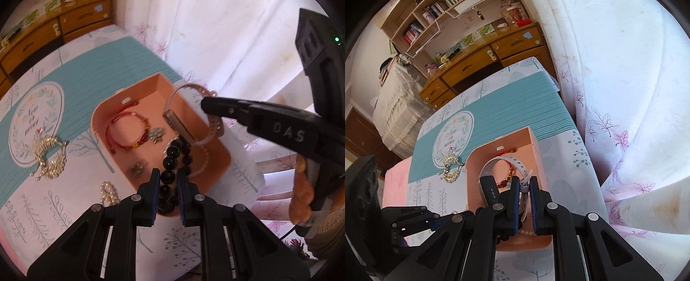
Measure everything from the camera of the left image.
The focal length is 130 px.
Compare the depth of the small silver flower charm at (156,134) and the teal mat at (97,65). Which is farther?
Answer:
The teal mat.
Estimate how far from the lens the pink jewelry box at (224,161) is. Use cm.
Answer:
18.0 centimeters.
So how far away from us is the surface at (159,95) in this picture? Use cm.
Answer:
23.3 centimeters.
How far does the camera sit from the surface at (140,108)? Use cm.
Answer:
21.8 centimeters.
Which is farther out, the surface at (78,59) or the surface at (144,141)?
Answer:
The surface at (78,59).
Looking at this photo, what's the depth of the surface at (205,81)? Use cm.
Answer:
40.6 centimeters.
The surface at (186,109) — depth? Use cm.
Answer:
19.5 centimeters.
Estimate the distance from the camera to the surface at (219,182). Use cm.
Answer:
20.2 centimeters.
